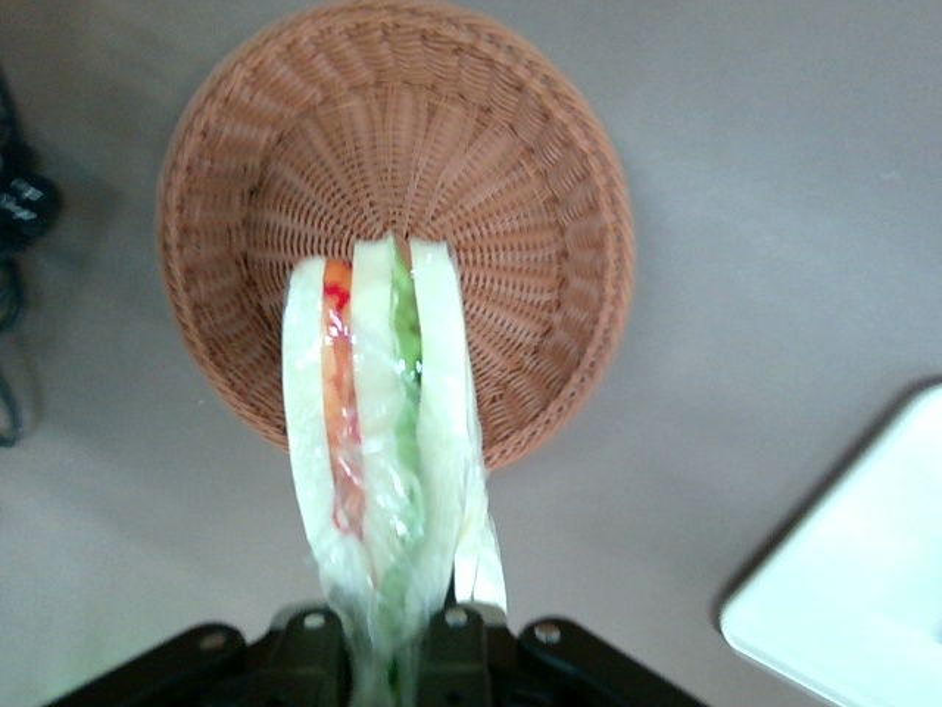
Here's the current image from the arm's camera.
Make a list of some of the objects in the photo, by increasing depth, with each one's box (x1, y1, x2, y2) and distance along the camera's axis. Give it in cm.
- brown wicker basket: [157, 0, 633, 468], 35.9 cm
- black cable: [0, 258, 25, 333], 42.4 cm
- white tray: [720, 384, 942, 707], 44.3 cm
- black cable: [0, 371, 22, 448], 45.9 cm

